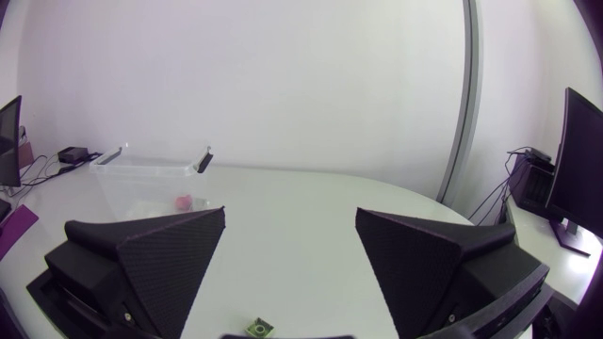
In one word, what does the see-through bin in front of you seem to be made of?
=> Plastic
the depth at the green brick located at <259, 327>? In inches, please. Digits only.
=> 9.1
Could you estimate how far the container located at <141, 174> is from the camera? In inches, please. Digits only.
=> 13.0
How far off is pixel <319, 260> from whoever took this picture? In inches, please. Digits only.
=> 15.6
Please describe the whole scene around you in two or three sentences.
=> I'm facing a mostly empty white table against a plain white wall, with my dark gripper fingers in the foreground. A clear bin with dark handles and a small pink item stand toward the back left, and a small greenish object lies close to me. Dark screens and cables are visible at both the left and right sides.
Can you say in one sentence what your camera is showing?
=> My two black gripper fingers are over a white table with a clear bin at the back left and a small greenish object near the bottom edge.
